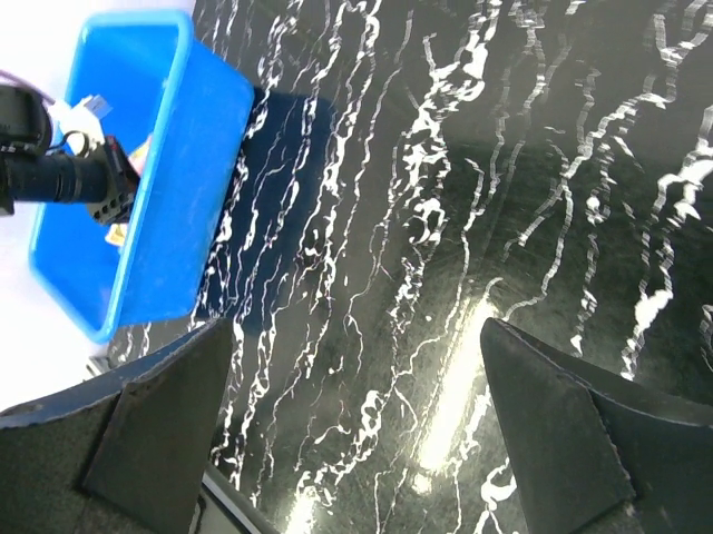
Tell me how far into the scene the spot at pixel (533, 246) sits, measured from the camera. 34.6 cm.
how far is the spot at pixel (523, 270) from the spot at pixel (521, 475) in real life 25.6 cm.
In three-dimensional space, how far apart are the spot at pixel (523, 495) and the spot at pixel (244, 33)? 66.0 cm.
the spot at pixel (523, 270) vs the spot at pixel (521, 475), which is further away The spot at pixel (523, 270).
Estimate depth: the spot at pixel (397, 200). 42.7 cm.
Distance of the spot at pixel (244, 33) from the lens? 60.3 cm.
